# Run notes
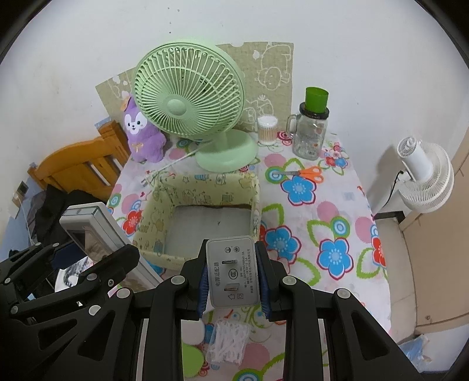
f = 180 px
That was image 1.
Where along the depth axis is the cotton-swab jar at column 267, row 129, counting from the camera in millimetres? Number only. 448
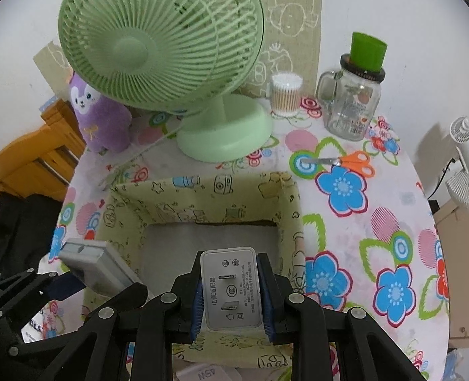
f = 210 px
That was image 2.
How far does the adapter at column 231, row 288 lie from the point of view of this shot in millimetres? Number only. 86
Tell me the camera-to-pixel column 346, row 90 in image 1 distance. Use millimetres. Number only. 383
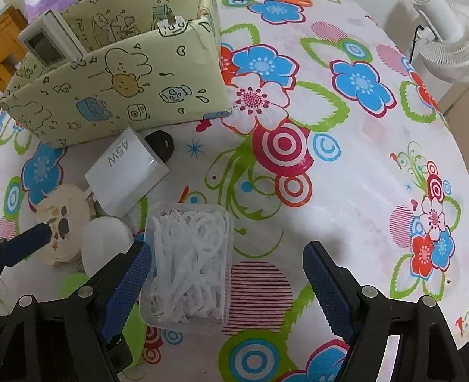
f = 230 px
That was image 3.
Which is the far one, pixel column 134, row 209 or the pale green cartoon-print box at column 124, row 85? pixel column 134, row 209
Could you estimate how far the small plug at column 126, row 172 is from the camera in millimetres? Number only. 154
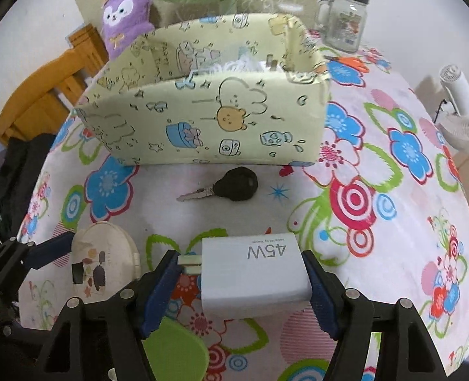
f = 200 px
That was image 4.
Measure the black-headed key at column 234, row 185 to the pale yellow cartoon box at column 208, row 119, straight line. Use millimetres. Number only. 67
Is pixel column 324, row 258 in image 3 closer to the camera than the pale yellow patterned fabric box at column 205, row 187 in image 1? yes
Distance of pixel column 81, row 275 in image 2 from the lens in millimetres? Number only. 108
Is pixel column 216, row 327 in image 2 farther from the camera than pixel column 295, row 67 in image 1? no
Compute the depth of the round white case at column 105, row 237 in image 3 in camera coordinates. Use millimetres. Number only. 154
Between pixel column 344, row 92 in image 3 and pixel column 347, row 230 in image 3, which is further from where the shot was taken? pixel column 344, row 92 in image 3
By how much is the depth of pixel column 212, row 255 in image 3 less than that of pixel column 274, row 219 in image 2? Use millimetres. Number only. 79
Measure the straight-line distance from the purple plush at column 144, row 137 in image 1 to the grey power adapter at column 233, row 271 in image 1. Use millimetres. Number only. 493
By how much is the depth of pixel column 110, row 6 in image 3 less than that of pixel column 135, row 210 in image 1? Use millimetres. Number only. 252
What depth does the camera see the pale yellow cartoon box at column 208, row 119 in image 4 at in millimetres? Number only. 130
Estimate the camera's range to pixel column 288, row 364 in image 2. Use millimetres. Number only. 98
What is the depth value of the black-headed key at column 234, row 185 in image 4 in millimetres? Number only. 177
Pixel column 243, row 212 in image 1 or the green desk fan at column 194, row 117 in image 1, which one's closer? green desk fan at column 194, row 117 in image 1
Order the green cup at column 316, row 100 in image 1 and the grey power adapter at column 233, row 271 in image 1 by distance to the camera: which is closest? grey power adapter
